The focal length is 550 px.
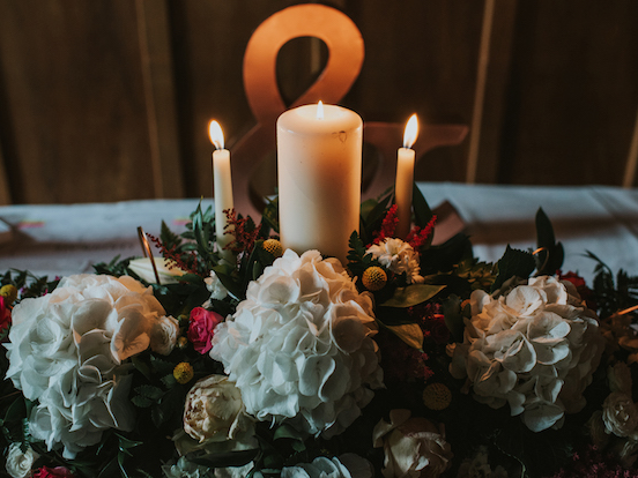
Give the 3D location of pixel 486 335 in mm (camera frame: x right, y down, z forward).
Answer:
(151, 87, 502)

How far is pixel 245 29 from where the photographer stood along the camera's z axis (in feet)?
6.08

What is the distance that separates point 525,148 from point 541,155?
7 centimetres

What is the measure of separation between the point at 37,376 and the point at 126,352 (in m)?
0.08

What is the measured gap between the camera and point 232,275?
1.77ft

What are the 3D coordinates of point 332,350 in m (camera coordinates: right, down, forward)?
(0.01, 0.09, 0.43)

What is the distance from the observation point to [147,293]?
541 mm

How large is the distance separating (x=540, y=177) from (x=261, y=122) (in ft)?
4.75

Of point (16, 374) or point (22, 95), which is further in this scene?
point (22, 95)

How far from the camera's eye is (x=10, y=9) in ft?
5.95

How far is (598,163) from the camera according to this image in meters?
2.10

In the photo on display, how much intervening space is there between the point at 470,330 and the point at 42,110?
75.5 inches

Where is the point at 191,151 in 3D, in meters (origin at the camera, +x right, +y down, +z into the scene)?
(-0.48, -0.33, 2.05)

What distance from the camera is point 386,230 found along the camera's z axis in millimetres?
560

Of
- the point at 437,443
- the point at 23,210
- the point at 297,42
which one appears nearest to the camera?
the point at 437,443

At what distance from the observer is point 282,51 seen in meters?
1.85

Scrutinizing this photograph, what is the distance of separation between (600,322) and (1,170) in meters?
2.07

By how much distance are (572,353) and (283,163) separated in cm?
31

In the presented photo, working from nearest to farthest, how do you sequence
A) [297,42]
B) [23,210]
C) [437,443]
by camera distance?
[437,443] → [23,210] → [297,42]

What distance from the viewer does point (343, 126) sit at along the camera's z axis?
488mm

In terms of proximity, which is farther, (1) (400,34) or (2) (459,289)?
(1) (400,34)

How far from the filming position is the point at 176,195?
6.83 feet

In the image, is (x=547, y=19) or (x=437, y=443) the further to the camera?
(x=547, y=19)
